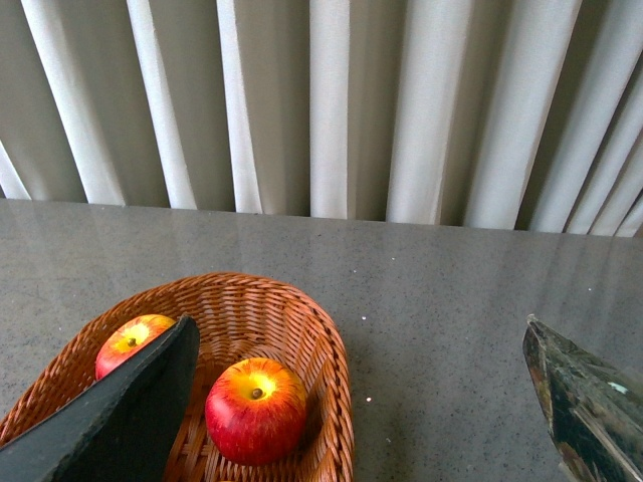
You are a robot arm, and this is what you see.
- The apple basket at (x=248, y=315) — depth?
- 41.1 cm
- Relative to my fingertips, how far to the side is the apple basket at (x=248, y=315)?
- Left: 8.2 cm
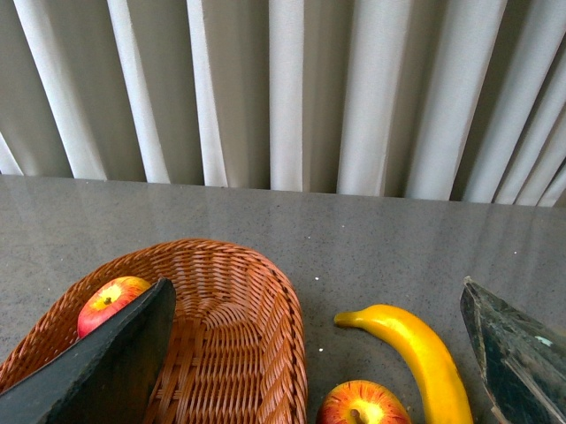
- The banana at (x=392, y=324) — depth?
- 36.4 cm
- Relative to my fingertips, how far to the side is the banana at (x=392, y=324)?
- Right: 10.5 cm
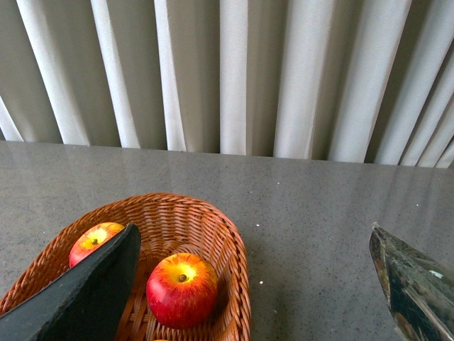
- The apple basket at (x=174, y=223) — depth?
- 41.3 cm
- Relative to my fingertips, how far to the side is the apple basket at (x=174, y=223)?
- Left: 8.5 cm
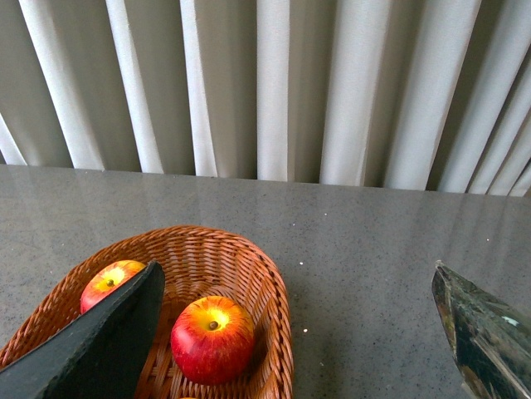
- The apple basket at (x=205, y=261) — depth?
- 41.2 cm
- Relative to my fingertips, how far to the side is the apple basket at (x=205, y=261)?
- Left: 8.3 cm
